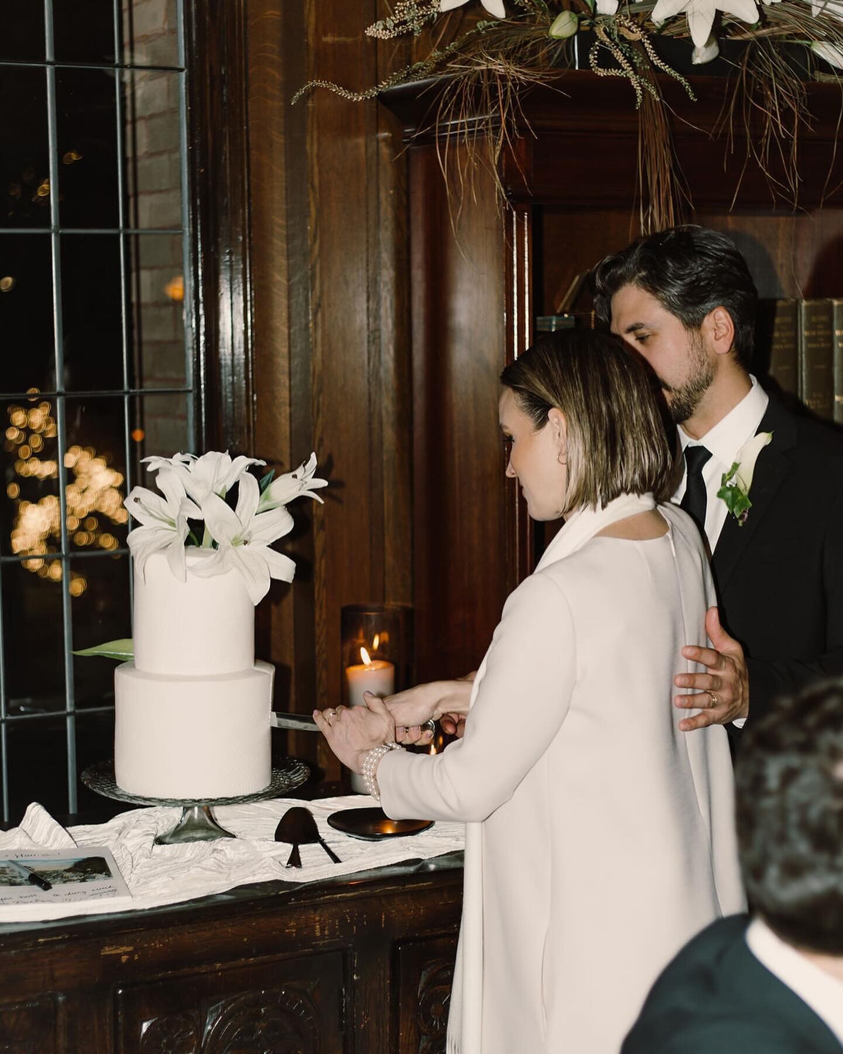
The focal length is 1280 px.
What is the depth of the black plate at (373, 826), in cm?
218.4
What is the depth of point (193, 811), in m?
2.098
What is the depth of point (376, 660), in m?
2.479
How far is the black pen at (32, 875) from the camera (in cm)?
192.5
